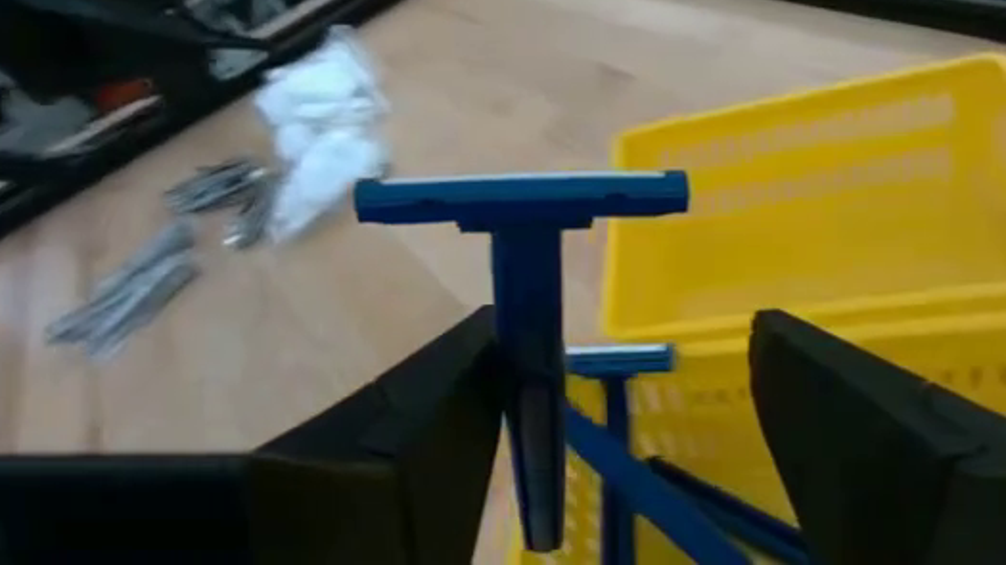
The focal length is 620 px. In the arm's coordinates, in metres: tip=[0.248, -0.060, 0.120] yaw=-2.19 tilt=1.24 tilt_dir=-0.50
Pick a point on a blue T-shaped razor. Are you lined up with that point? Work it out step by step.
Blue T-shaped razor: pixel (516, 207)
Spot straight below the gripper: (625, 327)
Error right in the image ≈ -0.004 m
Error up in the image ≈ -0.008 m (as if seen from straight overhead; perspective puts the point's pixel above the landing spot)
Image right, in the arm's axes = (cos(yaw), sin(yaw)) = (cos(-2.19), sin(-2.19)) = (-0.580, -0.814)
Image up, in the arm's axes = (-sin(yaw), cos(yaw)) = (0.814, -0.580)
Move = error right × image right + error up × image up = -0.004 × (-0.580, -0.814) + (-0.008) × (0.814, -0.580) = (-0.004, 0.008) m
New position = tip + move = (0.248, -0.060) + (-0.004, 0.008) = (0.244, -0.052) m
Distance to move = √((-0.004)² + 0.008²) = 0.009 m
Lined up (within 0.02 m)? 0.009 < 0.02, so yes
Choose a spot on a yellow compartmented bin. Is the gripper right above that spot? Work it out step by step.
Yellow compartmented bin: pixel (903, 194)
Spot straight below the gripper: (625, 327)
Error right in the image ≈ 0.102 m
Error up in the image ≈ 0.144 m
Image right, in the arm's axes = (cos(yaw), sin(yaw)) = (cos(-2.19), sin(-2.19)) = (-0.580, -0.814)
Image up, in the arm's axes = (-sin(yaw), cos(yaw)) = (0.814, -0.580)
Move = error right × image right + error up × image up = 0.102 × (-0.580, -0.814) + 0.144 × (0.814, -0.580) = (0.058, -0.167) m
New position = tip + move = (0.248, -0.060) + (0.058, -0.167) = (0.306, -0.227) m
Distance to move = √(0.058² + (-0.167)²) = 0.177 m
Lined up (within 0.02 m)? 0.177 ≥ 0.02, so no
